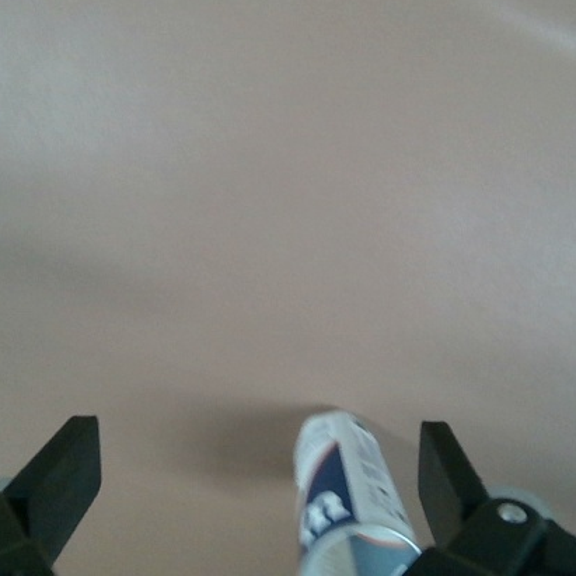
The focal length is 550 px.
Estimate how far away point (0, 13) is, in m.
0.491
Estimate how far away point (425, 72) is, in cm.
50.0
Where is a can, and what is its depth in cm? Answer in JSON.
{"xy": [356, 533], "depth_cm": 33.4}
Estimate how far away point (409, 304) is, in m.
0.511
